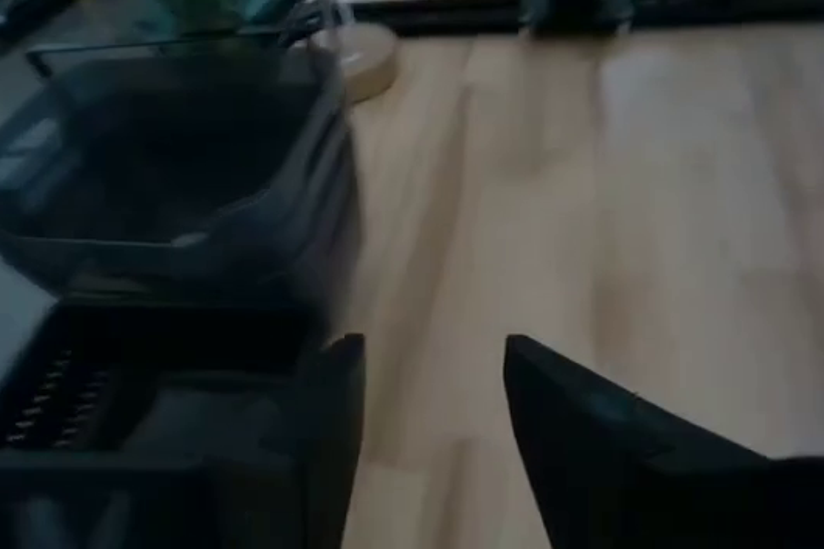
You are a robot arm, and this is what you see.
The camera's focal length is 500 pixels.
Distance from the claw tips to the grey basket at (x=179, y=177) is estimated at 37.4cm.
